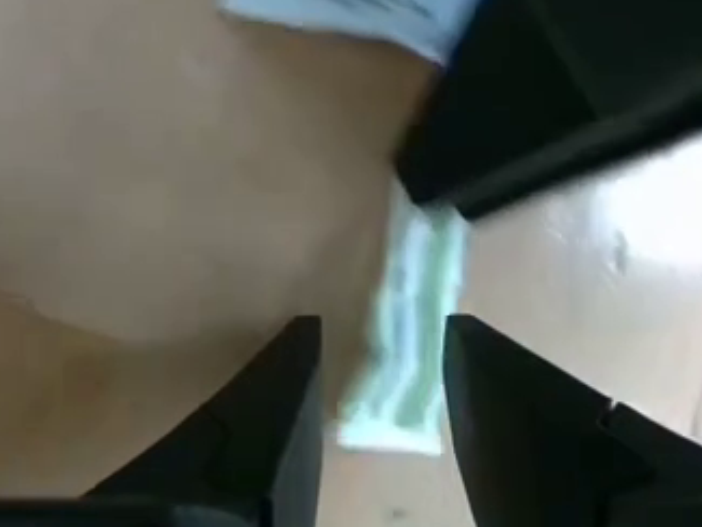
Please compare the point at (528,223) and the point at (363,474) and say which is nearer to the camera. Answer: Of the point at (528,223) and the point at (363,474), the lower depth value goes to the point at (363,474).
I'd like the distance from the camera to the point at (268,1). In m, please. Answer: Along the camera's viewing axis, the point at (268,1) is 0.106 m out.
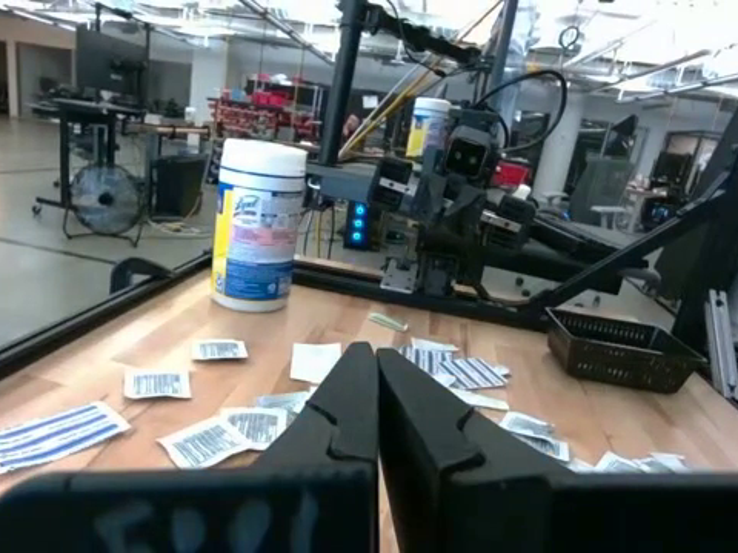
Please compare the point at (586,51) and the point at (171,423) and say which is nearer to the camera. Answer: Of the point at (586,51) and the point at (171,423), the lower depth value goes to the point at (171,423).
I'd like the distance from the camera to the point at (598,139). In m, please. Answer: Along the camera's viewing axis, the point at (598,139) is 3.301 m out.
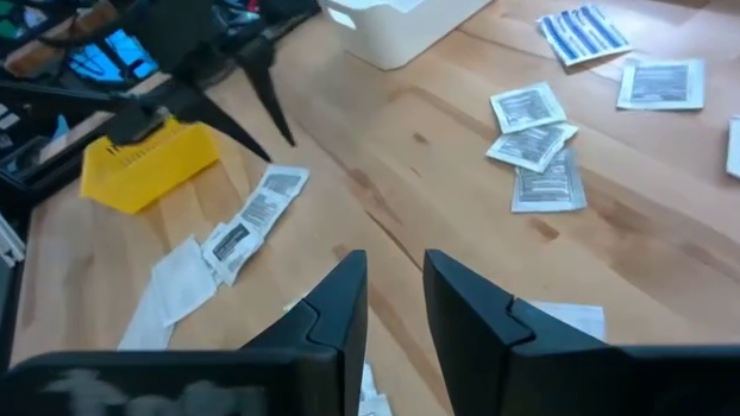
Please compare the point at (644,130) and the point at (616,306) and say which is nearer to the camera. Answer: Of the point at (644,130) and the point at (616,306), the lower depth value goes to the point at (616,306).
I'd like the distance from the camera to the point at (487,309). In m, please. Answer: Along the camera's viewing axis, the point at (487,309) is 0.072 m out.
